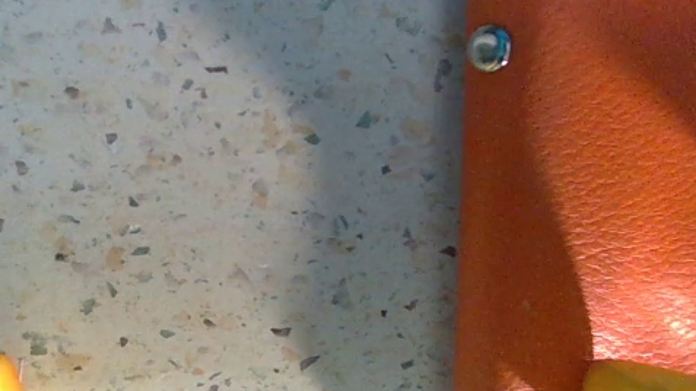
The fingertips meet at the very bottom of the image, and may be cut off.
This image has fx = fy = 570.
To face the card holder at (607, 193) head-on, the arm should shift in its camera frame up.
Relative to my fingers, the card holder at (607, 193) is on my right.
